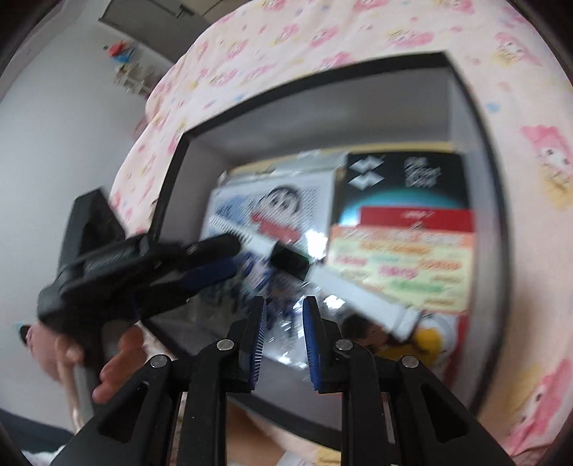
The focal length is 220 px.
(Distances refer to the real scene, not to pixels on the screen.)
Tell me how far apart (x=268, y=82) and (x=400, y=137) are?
26.1 cm

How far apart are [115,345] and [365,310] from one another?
179mm

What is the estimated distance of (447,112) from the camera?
0.409 ft

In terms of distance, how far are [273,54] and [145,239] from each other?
52.8 centimetres

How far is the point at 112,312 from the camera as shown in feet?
0.409

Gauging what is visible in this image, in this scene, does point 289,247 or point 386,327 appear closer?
point 386,327

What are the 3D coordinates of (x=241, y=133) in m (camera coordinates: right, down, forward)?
(-0.048, -0.126, 0.226)

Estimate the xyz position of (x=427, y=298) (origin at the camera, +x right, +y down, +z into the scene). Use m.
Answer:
(0.092, 0.034, 0.118)

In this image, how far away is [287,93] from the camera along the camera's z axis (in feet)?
0.523

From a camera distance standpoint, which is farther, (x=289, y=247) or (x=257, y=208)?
(x=257, y=208)

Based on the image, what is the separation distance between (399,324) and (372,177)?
0.361ft

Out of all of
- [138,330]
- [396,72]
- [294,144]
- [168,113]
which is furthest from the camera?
[168,113]

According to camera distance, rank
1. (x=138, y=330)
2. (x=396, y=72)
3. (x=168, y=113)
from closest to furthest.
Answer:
(x=396, y=72)
(x=138, y=330)
(x=168, y=113)

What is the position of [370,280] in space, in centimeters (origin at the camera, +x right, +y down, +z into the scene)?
(6.0, 2.4, 14.3)

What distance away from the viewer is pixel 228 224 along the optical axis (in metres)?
0.239

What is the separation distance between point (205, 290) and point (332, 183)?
7.12 inches

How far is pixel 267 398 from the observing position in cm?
11.3

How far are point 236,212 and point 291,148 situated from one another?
0.099m

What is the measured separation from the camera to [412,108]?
13.8cm

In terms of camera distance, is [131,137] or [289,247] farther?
[131,137]

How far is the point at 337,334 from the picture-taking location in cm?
9.0

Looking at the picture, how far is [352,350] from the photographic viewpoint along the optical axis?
0.242 ft

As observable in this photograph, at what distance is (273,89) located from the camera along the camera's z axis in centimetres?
15.7
